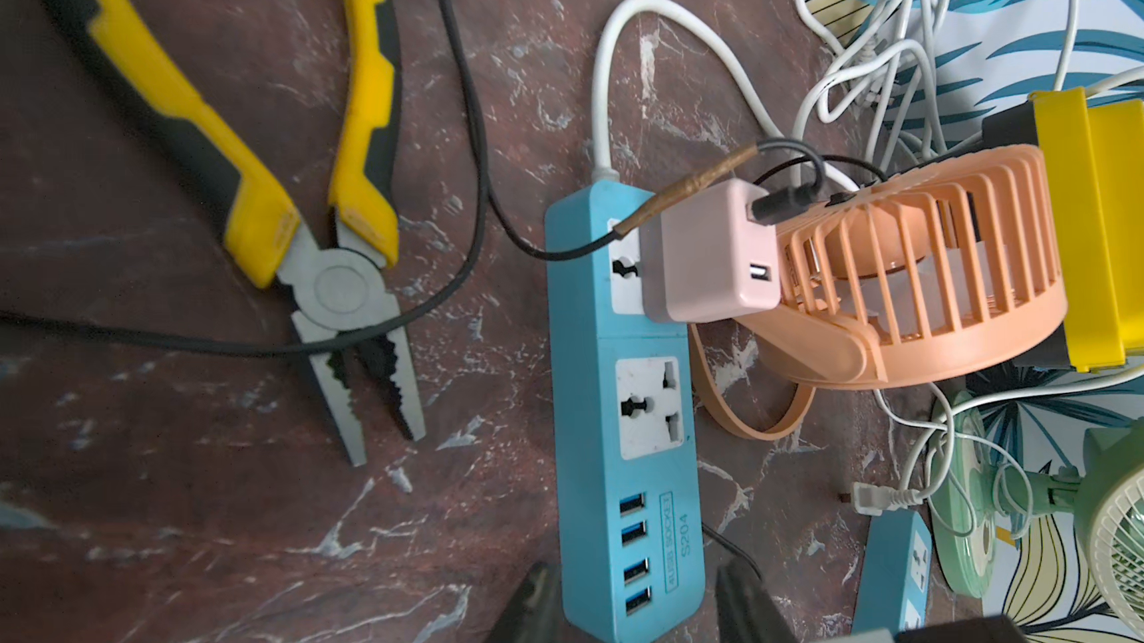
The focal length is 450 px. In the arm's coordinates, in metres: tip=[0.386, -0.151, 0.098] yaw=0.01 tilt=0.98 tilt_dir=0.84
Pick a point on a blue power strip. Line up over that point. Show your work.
Blue power strip: at (632, 551)
Going straight down, the gripper lands at: (469, 518)
Gap right in the image ≈ 0.046 m
Gap up in the image ≈ -0.012 m
Image right, in the arm's axes = (cos(yaw), sin(yaw)) = (cos(0.01), sin(0.01)) = (1.000, 0.010)
Image up, in the arm's axes = (-sin(yaw), cos(yaw)) = (-0.010, 1.000)
Move = gap right × image right + gap up × image up = 0.046 × (1.000, 0.010) + (-0.012) × (-0.010, 1.000) = (0.046, -0.012) m
Goal = tip + move = (0.386, -0.151) + (0.046, -0.012) = (0.432, -0.163) m
Distance to move = √(0.046² + (-0.012)²) = 0.048 m
Lined up before moving (within 0.02 m)? 0.048 ≥ 0.02, so no
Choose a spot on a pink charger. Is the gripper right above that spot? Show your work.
Pink charger: at (712, 257)
Going straight down, the gripper lands at: (469, 518)
Gap right in the image ≈ 0.047 m
Gap up in the image ≈ 0.081 m
Image right, in the arm's axes = (cos(yaw), sin(yaw)) = (cos(0.01), sin(0.01)) = (1.000, 0.010)
Image up, in the arm's axes = (-sin(yaw), cos(yaw)) = (-0.010, 1.000)
Move = gap right × image right + gap up × image up = 0.047 × (1.000, 0.010) + 0.081 × (-0.010, 1.000) = (0.046, 0.081) m
Goal = tip + move = (0.386, -0.151) + (0.046, 0.081) = (0.432, -0.070) m
Distance to move = √(0.046² + 0.081²) = 0.093 m
Lined up (within 0.02 m)? 0.093 ≥ 0.02, so no
